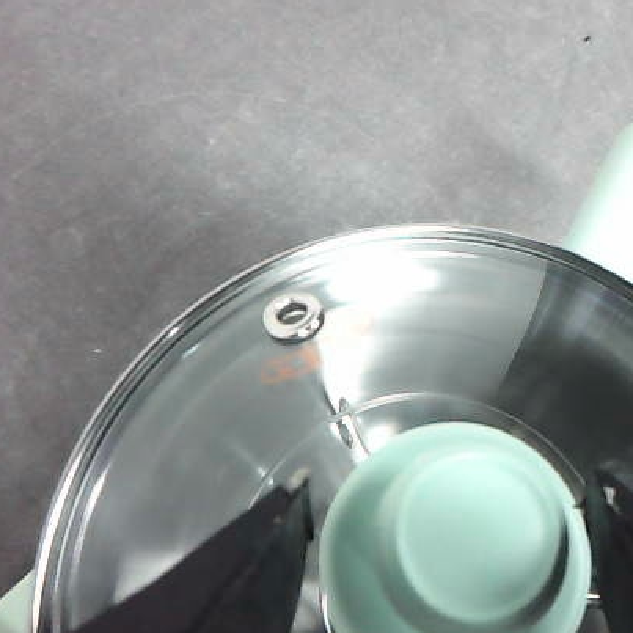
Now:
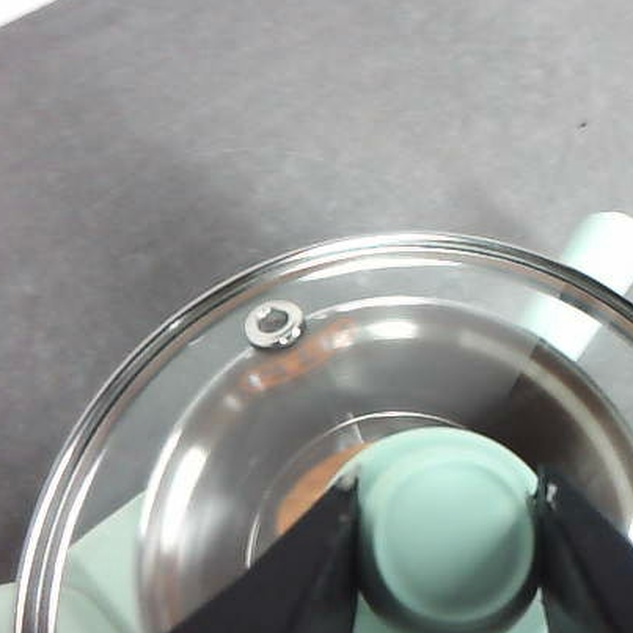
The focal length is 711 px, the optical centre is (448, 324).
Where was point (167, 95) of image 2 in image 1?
[91, 37]
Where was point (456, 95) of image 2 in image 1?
[435, 14]
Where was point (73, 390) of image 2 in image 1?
[1, 398]
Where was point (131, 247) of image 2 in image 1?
[60, 220]
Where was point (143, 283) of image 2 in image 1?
[79, 262]
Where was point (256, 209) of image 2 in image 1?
[210, 164]
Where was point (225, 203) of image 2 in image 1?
[171, 159]
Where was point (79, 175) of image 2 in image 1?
out of view
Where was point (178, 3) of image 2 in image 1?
out of view
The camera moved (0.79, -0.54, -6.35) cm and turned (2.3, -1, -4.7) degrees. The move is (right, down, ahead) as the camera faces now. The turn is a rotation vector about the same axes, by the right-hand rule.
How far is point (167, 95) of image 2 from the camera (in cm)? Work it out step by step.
Match in image 1: (91, 37)
Lens distortion: small
Without the rotation = (91, 37) rotated by (-2.3, 1, 4.7) degrees = (135, 45)
Disparity in y = 45 - 95 = -50 px
Pixels from centre = 45 - 324 = -279 px
Depth = (focal length * move down - pixels from centre * move ahead) / disparity = (711 * (-0.54) - (-279) * (-6.35)) / (-50) = (-383.94 - 1771.65) / (-50) = -2155.59 / (-50) = 43.1 cm
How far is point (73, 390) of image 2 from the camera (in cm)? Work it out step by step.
Match in image 1: (1, 398)
Lens distortion: small
Without the rotation = (1, 398) rotated by (-2.3, 1, 4.7) degrees = (11, 390)
Disparity in x = 11 - 73 = -62 px
Pixels from centre = 11 - 448 = -437 px
Depth = (focal length * move right - pixels from centre * move ahead) / disparity = (711 * 0.79 - (-437) * (-6.35)) / (-62) = (561.69 - 2774.95) / (-62) = -2213.26 / (-62) = 35.7 cm
